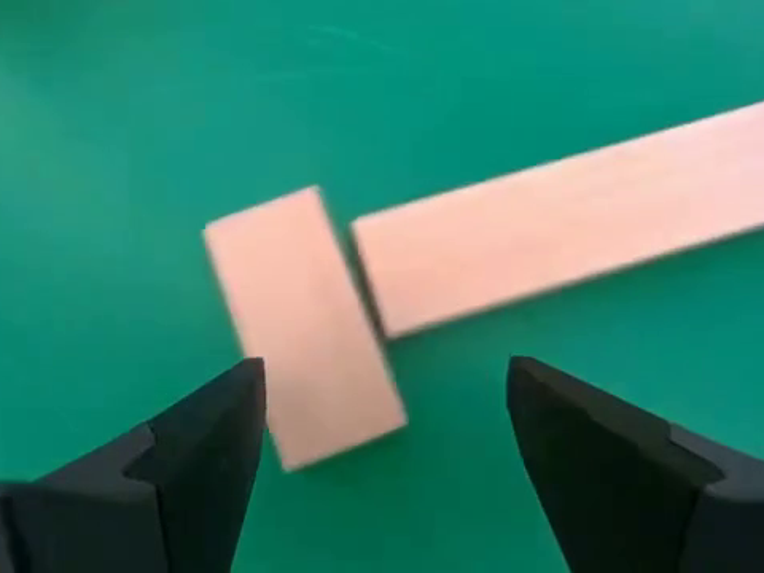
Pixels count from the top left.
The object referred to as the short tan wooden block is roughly 6 cm long.
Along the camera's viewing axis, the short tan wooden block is 11 cm out.
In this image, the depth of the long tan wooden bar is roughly 11 cm.
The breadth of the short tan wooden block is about 3 cm.
